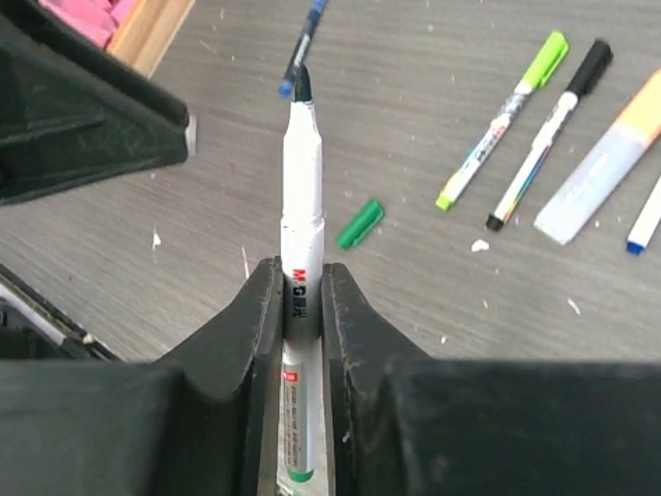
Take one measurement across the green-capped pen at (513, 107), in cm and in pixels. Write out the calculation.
Actual size ≈ 13.9 cm
Endpoints: (443, 209), (563, 37)
Apparent size = √((563 - 443)² + (209 - 37)²) = 210 px
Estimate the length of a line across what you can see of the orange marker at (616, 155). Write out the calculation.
Actual size ≈ 2.3 cm
Endpoints: (599, 141), (631, 168)
Apparent size = √((631 - 599)² + (168 - 141)²) = 42 px
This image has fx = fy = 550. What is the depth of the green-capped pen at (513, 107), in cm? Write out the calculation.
Depth = focal length × actual size / apparent size = 550 × 13.9 / 210 = 36.4 cm
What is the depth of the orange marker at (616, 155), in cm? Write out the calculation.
Depth = focal length × actual size / apparent size = 550 × 2.3 / 42 = 30.1 cm
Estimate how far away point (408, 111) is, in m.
0.407
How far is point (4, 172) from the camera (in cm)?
20.5
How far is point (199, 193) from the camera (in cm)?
47.9
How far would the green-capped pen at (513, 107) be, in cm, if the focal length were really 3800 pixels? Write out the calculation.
Depth = focal length × actual size / apparent size = 3800 × 13.9 / 210 = 251.5 cm
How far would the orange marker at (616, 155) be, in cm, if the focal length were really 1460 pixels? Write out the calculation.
Depth = focal length × actual size / apparent size = 1460 × 2.3 / 42 = 80.0 cm
